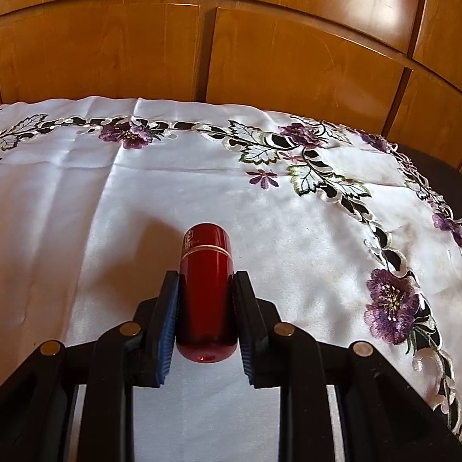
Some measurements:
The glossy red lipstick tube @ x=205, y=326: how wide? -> 2.0 cm
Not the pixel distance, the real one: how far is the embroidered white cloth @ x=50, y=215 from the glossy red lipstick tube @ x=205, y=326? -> 13.4 cm
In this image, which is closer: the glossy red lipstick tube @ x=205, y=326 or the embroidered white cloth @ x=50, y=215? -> the glossy red lipstick tube
